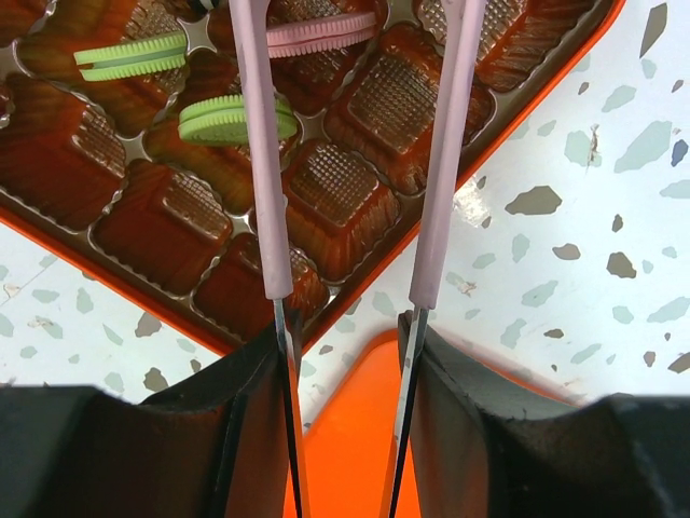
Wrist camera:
To slide the tray at (x=149, y=210) to the nearest side edge of the photo, which way should it move, left or right?
left
To centre the tray at (x=149, y=210) in the frame, would a left or right pan of the camera help?
left
